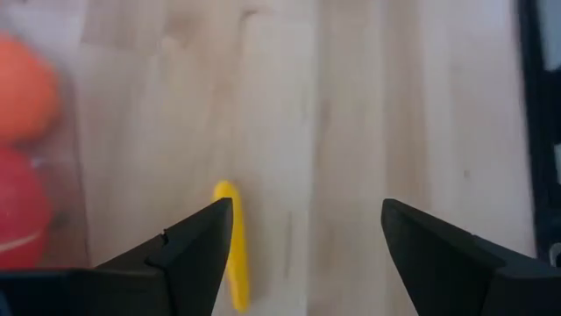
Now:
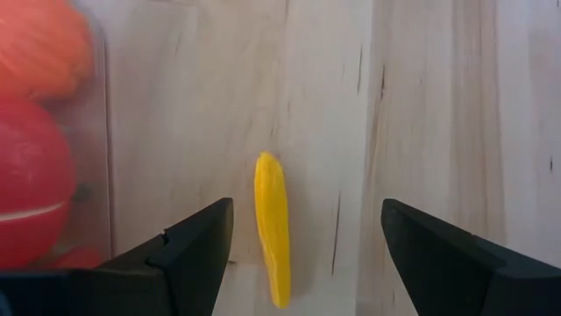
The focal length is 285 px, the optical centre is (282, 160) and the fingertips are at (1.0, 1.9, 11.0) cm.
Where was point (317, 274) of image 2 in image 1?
[273, 280]
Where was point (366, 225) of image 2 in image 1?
[314, 234]
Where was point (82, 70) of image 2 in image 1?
[51, 113]
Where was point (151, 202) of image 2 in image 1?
[122, 226]
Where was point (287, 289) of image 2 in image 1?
[246, 294]
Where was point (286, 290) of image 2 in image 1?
[245, 295]
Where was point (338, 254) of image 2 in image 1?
[292, 261]
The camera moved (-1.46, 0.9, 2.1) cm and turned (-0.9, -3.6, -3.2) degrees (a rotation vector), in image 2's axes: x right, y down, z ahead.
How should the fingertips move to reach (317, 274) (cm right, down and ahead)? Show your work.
In image 1: (273, 280)
Lens distortion: small
With the camera's turn undone = (273, 280) rotated by (0.9, 3.6, 3.2) degrees = (284, 274)
Disparity in x = 284 - 317 = -33 px
Pixels from centre = 284 - 282 = 2 px
Depth = (focal length × move right - pixels from centre × move ahead) / disparity = (285 × (-1.46) - 2 × 2.1) / (-33) = (-416.1 - 4.2) / (-33) = -420.3 / (-33) = 12.7 cm
Right of the camera = (x - centre x) × depth / focal length = (317 - 282) × 12.7 / 285 = 1.6 cm
Down from the camera = (y - centre y) × depth / focal length = (274 - 160) × 12.7 / 285 = 5.1 cm
From the fingertips = (right, down, depth) - fingertips = (1.6, 5.1, 12.7) - (1.0, 1.9, 11.0) = (0.6, 3.2, 1.7) cm
Between the fingers? no
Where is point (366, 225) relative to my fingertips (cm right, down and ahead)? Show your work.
In image 1: (314, 234)
Lens distortion: small
With the camera's turn undone = (314, 234) rotated by (0.9, 3.6, 3.2) degrees = (328, 232)
Disparity in x = 328 - 366 = -38 px
Pixels from centre = 328 - 282 = 46 px
Depth = (focal length × move right - pixels from centre × move ahead) / disparity = (285 × (-1.46) - 46 × 2.1) / (-38) = (-416.1 - 96.6) / (-38) = -512.7 / (-38) = 13.5 cm
Right of the camera = (x - centre x) × depth / focal length = (366 - 282) × 13.5 / 285 = 4.0 cm
Down from the camera = (y - centre y) × depth / focal length = (225 - 160) × 13.5 / 285 = 3.1 cm
From the fingertips = (right, down, depth) - fingertips = (4.0, 3.1, 13.5) - (1.0, 1.9, 11.0) = (3.0, 1.2, 2.5) cm
Between the fingers? no
